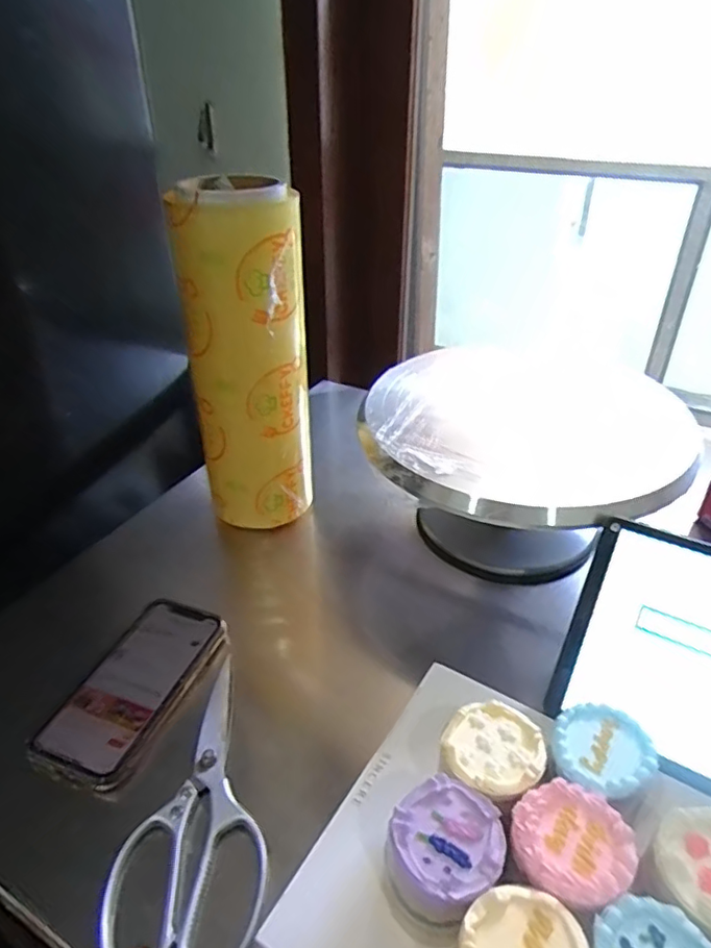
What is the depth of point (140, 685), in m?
0.449
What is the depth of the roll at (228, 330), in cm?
56.5
